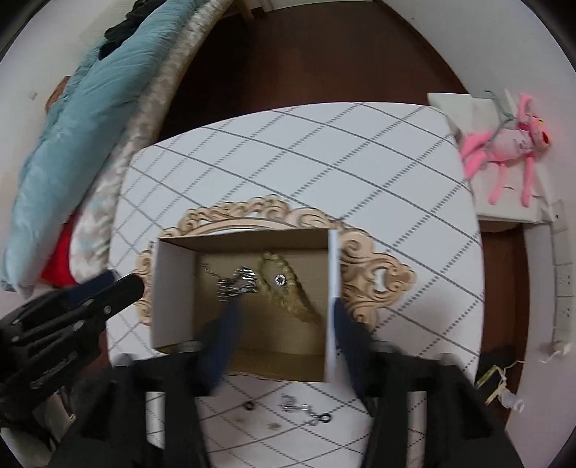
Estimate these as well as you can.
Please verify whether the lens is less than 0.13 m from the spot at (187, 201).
nope
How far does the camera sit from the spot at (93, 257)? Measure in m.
Approximately 0.323 m.
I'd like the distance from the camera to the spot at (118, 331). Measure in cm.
27.5 cm or so.
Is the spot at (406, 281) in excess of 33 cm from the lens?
nope
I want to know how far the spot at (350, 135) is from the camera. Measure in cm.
That's 25.7 cm.
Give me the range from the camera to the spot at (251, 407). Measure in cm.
Its depth is about 20.6 cm.
